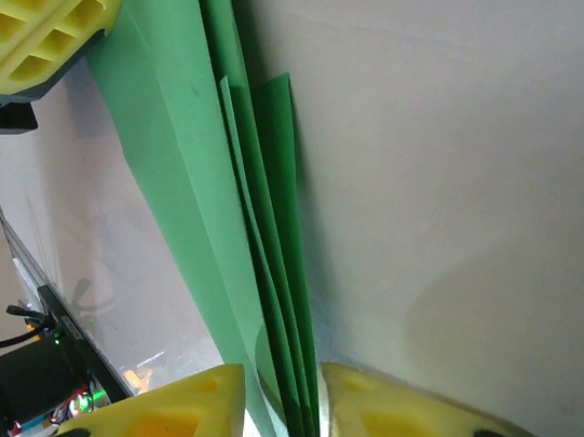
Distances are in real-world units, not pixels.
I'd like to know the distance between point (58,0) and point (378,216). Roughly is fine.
Approximately 9 centimetres.
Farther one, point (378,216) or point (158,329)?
Point (158,329).
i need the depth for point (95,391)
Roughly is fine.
Approximately 34 centimetres.
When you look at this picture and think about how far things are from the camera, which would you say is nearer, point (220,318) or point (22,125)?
Point (220,318).
